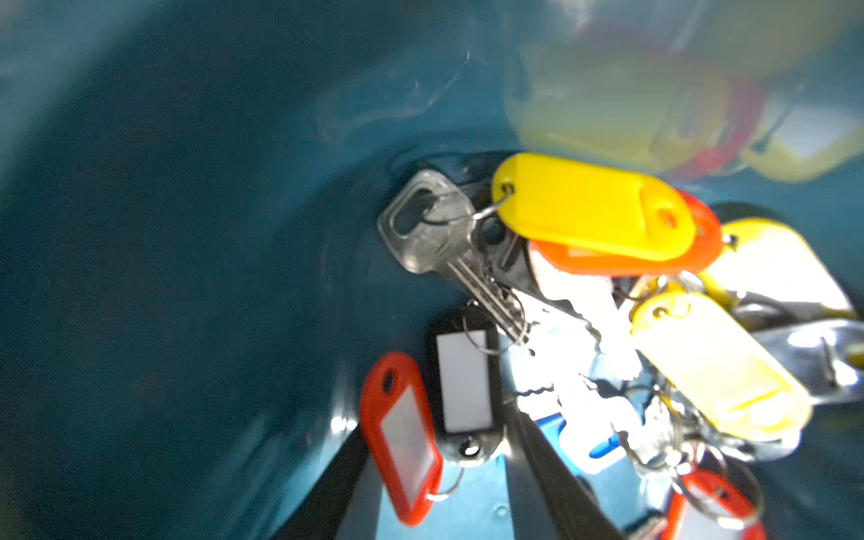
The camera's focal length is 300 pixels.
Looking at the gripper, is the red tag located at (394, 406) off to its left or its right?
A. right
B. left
B
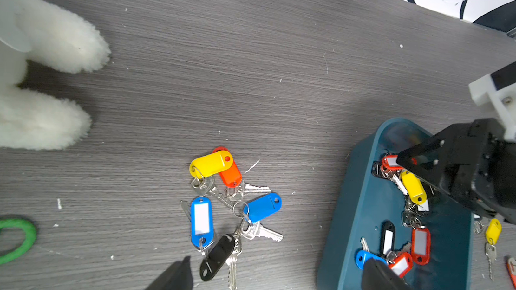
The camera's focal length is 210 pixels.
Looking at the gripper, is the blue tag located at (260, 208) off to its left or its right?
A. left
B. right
A
